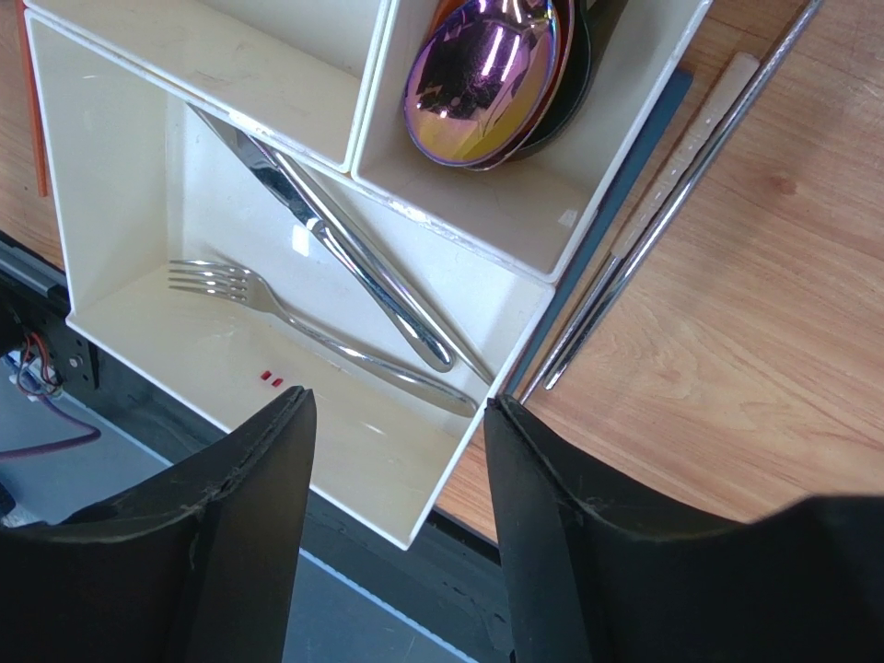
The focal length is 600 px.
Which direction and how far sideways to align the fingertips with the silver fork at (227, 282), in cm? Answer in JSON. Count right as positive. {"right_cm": -10.2}
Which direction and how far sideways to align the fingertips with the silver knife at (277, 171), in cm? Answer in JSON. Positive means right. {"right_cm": -5.9}
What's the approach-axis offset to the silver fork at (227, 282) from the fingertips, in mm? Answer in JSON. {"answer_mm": 166}
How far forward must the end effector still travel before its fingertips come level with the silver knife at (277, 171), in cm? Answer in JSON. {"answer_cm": 16.4}
